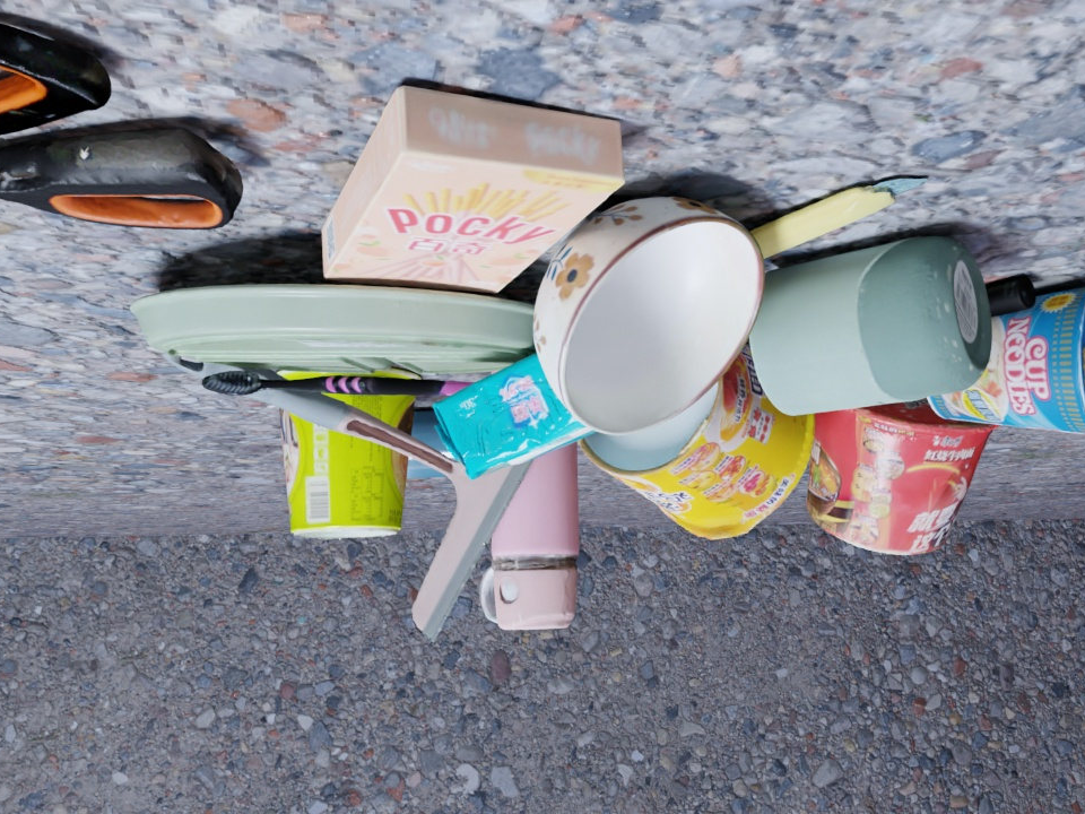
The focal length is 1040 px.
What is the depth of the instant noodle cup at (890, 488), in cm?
75.8
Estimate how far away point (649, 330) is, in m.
0.447
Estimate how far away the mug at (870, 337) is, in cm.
55.4
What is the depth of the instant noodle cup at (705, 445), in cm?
66.7
